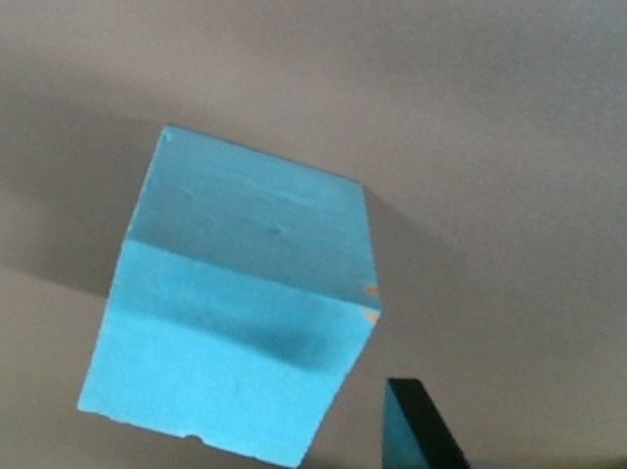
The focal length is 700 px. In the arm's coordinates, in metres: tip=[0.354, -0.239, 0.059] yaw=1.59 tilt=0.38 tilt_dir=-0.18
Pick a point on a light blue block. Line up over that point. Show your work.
Light blue block: at (243, 307)
Where the gripper would land: (184, 379)
Offset right in the image ~ 0.014 m
Offset up in the image ~ 0.023 m
Image right, in the arm's axes = (cos(yaw), sin(yaw)) = (cos(1.59), sin(1.59)) = (-0.019, 1.000)
Image up, in the arm's axes = (-sin(yaw), cos(yaw)) = (-1.000, -0.019)
Move = offset right * image right + offset up * image up = 0.014 * (-0.019, 1.000) + 0.023 * (-1.000, -0.019) = (-0.023, 0.014) m
Target = tip + move = (0.354, -0.239) + (-0.023, 0.014) = (0.331, -0.225) m
Distance to move = sqrt((-0.023)**2 + 0.014**2) = 0.027 m
Lined up before the move (within 0.02 m)? 0.027 >= 0.02, so no
